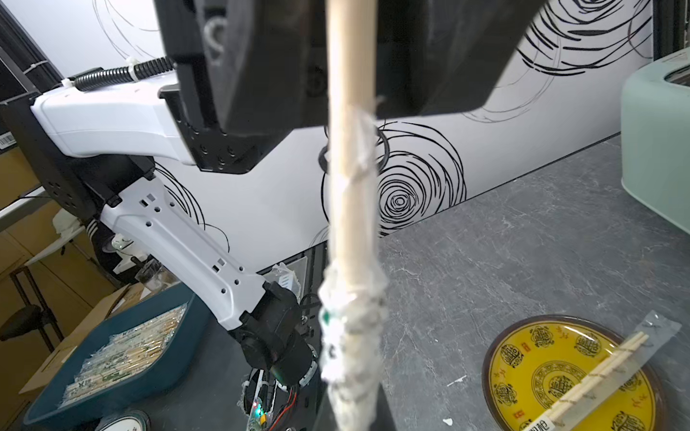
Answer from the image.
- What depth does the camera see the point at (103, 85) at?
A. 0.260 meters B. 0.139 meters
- A
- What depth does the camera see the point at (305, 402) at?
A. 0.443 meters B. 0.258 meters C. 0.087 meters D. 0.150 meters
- A
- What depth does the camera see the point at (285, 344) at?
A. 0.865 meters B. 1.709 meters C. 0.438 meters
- C
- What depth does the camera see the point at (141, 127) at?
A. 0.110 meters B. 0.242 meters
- B
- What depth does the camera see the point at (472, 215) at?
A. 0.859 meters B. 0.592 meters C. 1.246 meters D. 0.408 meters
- B
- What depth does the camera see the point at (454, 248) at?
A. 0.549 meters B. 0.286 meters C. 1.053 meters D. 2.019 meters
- A
